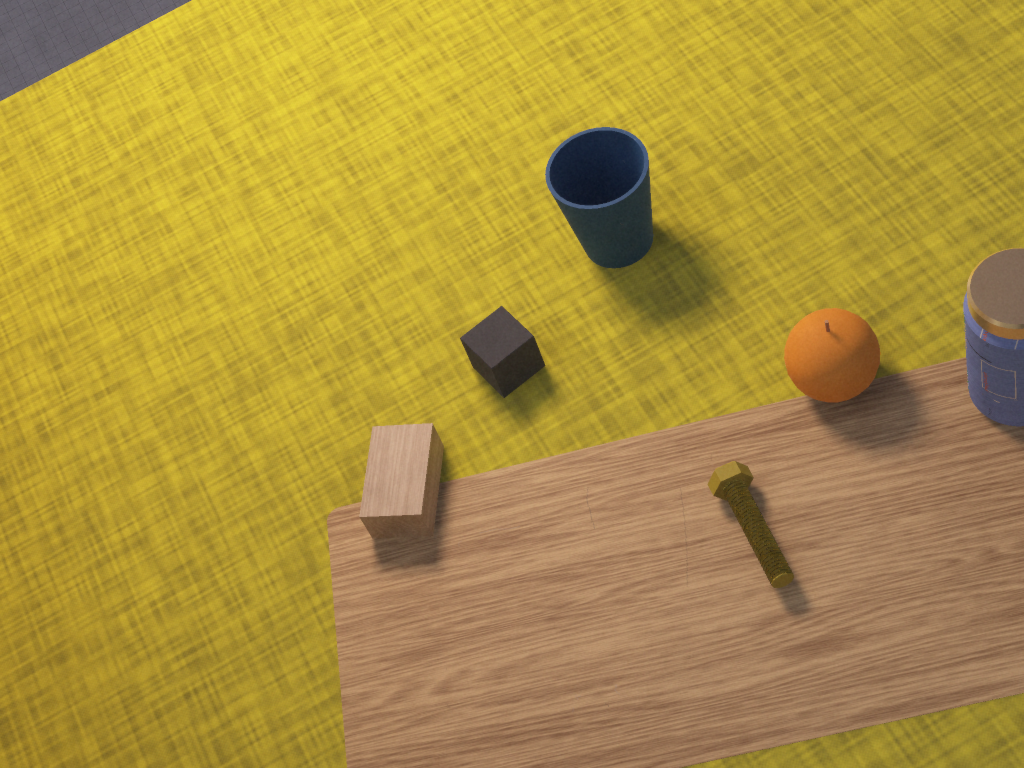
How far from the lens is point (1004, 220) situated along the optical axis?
1.277m

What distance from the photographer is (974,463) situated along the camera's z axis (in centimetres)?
117.9

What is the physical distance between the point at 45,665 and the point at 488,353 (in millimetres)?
369

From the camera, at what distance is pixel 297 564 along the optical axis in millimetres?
1257

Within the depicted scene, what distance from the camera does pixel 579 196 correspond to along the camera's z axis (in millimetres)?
1331

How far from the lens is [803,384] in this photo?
120.2 centimetres

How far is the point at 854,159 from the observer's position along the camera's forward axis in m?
1.337

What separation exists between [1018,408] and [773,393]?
16.4 cm

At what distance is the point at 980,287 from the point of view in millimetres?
1115

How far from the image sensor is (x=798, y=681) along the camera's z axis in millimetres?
1125

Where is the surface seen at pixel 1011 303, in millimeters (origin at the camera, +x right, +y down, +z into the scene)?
(298, -48, 1104)

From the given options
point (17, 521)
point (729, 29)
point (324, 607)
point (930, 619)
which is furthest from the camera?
point (729, 29)

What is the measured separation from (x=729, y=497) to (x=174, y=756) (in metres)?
0.396

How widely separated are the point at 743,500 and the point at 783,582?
0.198 feet

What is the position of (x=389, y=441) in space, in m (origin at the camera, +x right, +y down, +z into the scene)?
(-0.083, 0.039, 1.258)

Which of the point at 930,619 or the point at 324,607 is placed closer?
the point at 930,619

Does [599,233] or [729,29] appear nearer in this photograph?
[599,233]
